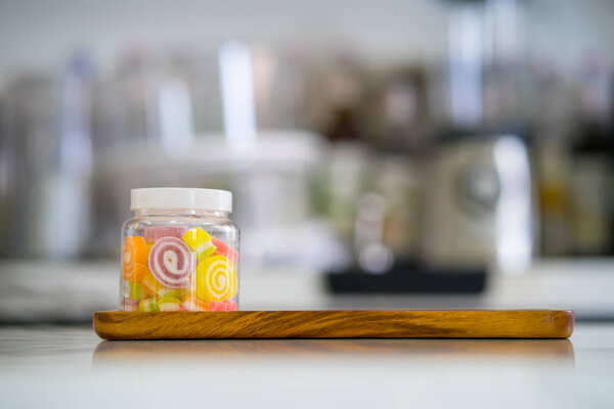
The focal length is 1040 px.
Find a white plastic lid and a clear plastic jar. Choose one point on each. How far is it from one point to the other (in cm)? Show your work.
White plastic lid: at (181, 198), depth ≈ 64.0 cm
Clear plastic jar: at (179, 252), depth ≈ 62.9 cm
Offset in the image plane ≈ 3.2 cm
Depth offset = 64.0 − 62.9 = 1.1 cm
Straight-line distance = √(offset in the image plane² + depth offset²) = √(3.2² + 1.1²) = 3.4 cm
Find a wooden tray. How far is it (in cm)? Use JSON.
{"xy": [331, 326], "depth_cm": 58.9}
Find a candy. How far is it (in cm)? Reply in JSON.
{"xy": [171, 263], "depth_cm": 62.7}
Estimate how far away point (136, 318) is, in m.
0.60
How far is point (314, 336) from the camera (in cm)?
59.4
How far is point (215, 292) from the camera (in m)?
0.64
